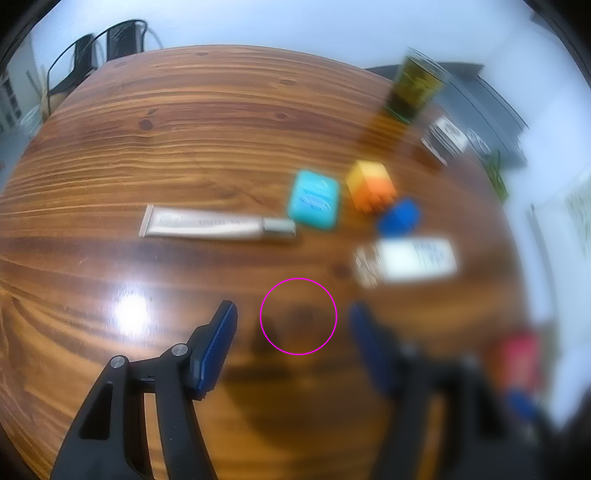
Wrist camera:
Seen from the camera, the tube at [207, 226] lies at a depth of 163 mm.
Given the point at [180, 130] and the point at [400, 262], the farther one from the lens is the point at [180, 130].
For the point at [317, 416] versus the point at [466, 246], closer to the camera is the point at [317, 416].
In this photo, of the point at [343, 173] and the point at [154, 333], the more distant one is the point at [343, 173].
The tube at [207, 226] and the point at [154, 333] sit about 91 mm from each other.
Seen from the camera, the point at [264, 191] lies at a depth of 200 mm.
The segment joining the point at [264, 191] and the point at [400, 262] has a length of 137 mm.
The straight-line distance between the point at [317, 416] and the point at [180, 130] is 307 mm.
